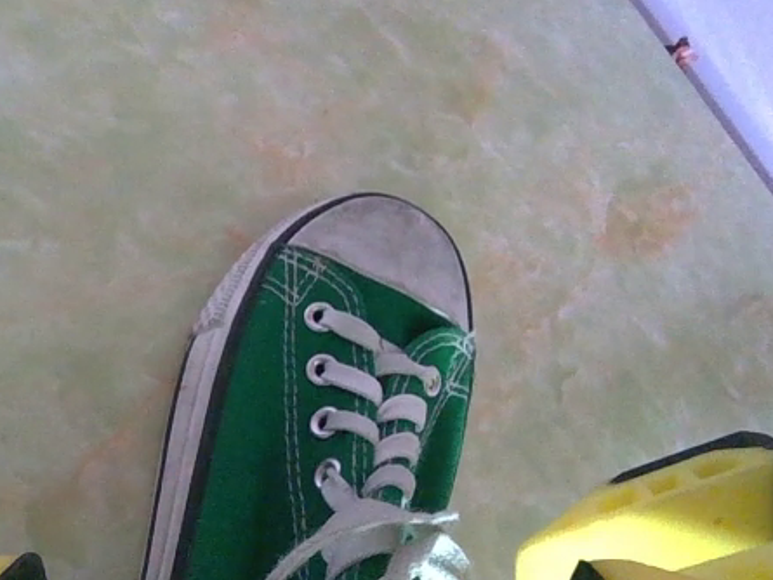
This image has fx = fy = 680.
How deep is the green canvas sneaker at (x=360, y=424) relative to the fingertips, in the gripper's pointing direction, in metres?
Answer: 0.083
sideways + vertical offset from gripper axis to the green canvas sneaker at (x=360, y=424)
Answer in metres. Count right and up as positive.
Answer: [0.014, -0.040]
